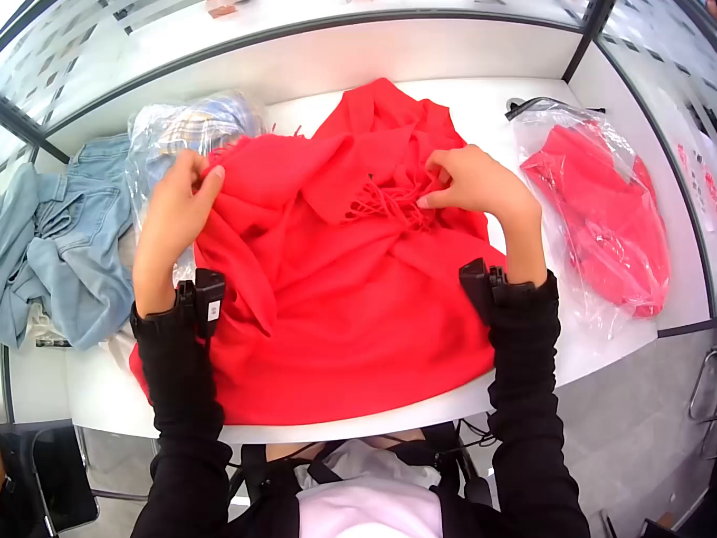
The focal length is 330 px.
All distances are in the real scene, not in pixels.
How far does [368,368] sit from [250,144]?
276 mm

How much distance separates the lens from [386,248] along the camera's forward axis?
0.363 metres

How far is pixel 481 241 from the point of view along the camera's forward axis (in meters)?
0.373

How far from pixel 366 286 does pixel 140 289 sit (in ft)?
0.757

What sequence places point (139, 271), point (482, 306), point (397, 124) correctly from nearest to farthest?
point (139, 271), point (482, 306), point (397, 124)

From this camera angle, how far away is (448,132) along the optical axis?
0.429 meters

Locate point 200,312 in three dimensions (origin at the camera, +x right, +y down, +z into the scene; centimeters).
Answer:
(-14.7, 4.3, 27.8)

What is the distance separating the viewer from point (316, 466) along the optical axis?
42.0 cm

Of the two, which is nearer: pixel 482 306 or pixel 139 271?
pixel 139 271

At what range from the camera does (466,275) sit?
31.7 cm

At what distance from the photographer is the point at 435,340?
1.179 feet

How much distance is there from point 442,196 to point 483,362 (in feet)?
0.665

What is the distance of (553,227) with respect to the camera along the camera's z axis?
1.256 feet

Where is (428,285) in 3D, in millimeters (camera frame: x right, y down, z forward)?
(79, 18, 360)

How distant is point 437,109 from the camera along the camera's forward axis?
1.436 ft

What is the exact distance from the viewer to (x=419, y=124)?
1.306 feet

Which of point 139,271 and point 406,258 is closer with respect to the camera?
point 139,271

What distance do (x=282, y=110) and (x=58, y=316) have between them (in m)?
0.444

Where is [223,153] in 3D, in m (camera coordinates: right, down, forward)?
(-0.132, -0.116, 0.288)

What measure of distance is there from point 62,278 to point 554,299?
1.795 feet

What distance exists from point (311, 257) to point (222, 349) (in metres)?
0.148

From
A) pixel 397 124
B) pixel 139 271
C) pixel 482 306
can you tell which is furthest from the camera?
pixel 397 124
